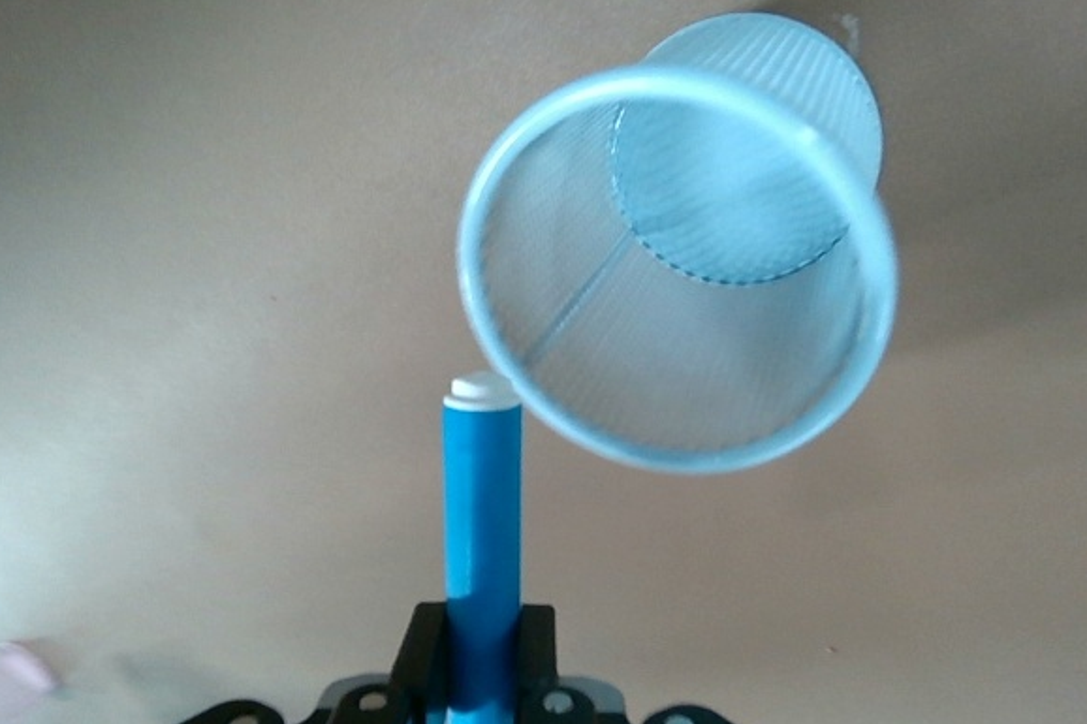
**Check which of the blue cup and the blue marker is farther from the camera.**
The blue cup.

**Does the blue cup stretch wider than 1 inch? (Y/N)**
Y.

